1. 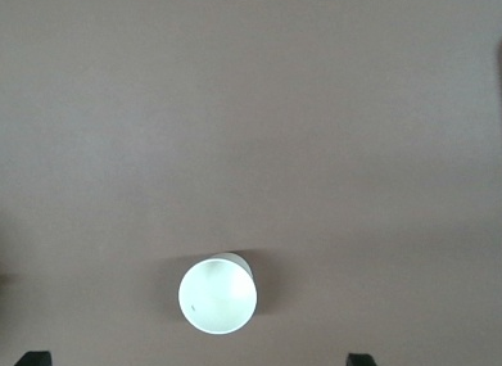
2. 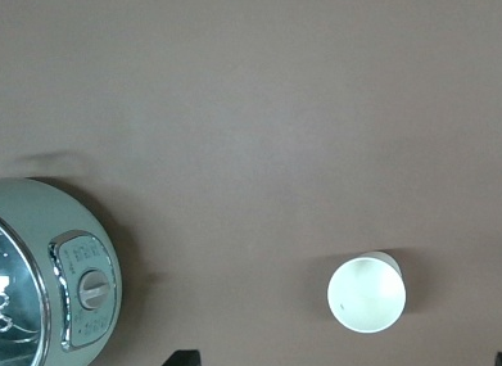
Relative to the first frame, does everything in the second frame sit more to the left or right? Right
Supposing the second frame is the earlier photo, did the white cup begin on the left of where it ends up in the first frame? No
